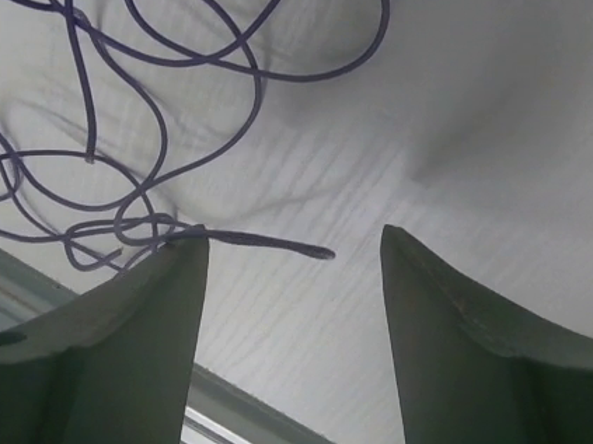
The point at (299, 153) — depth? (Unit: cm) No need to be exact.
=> 17cm
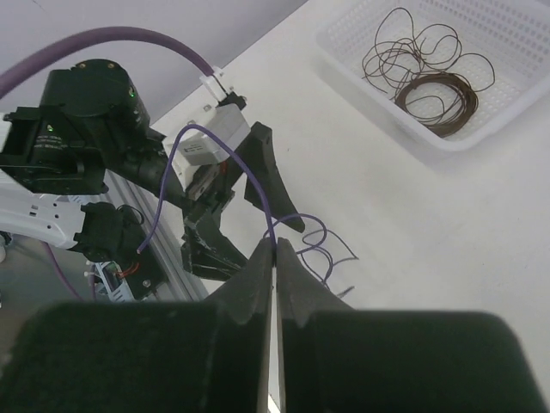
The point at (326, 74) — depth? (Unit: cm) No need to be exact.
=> 68cm
